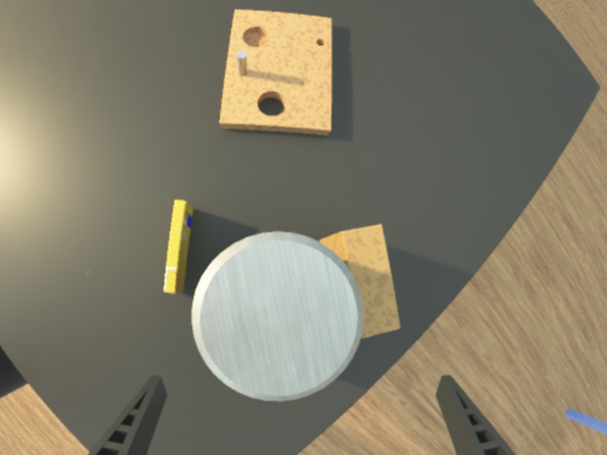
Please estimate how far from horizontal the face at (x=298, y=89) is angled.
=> 0 deg
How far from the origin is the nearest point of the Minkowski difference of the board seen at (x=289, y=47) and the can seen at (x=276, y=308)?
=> 3 inches
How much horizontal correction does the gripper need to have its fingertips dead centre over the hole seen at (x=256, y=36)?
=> 9 inches
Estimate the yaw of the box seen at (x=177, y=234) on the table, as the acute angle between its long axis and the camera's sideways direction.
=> 84 deg
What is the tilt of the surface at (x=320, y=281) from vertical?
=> 90 deg
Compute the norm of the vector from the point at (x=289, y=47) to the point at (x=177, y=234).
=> 7 inches
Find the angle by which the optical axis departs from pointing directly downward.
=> 10 deg
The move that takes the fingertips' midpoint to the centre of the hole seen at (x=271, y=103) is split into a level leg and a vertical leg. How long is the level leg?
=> 6 inches
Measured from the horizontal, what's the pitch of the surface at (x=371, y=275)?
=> 0 deg
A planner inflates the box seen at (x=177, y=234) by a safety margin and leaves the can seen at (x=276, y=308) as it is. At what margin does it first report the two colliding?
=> 1 inch
